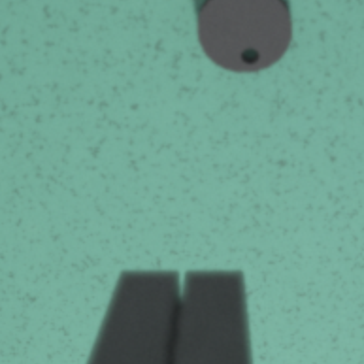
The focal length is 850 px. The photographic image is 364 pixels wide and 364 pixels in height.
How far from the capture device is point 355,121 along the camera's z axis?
198 mm

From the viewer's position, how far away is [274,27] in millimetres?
182

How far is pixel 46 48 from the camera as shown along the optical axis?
19.3 centimetres

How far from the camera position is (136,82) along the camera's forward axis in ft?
0.644

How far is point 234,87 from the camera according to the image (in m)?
0.195

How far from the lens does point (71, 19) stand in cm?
18.8
